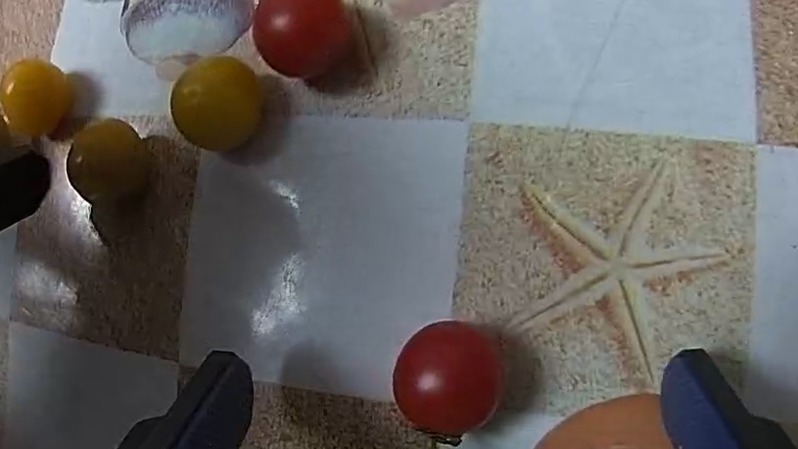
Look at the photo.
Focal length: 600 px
The physical width of the red cherry tomato @ (450, 364) comes out to 2 cm.
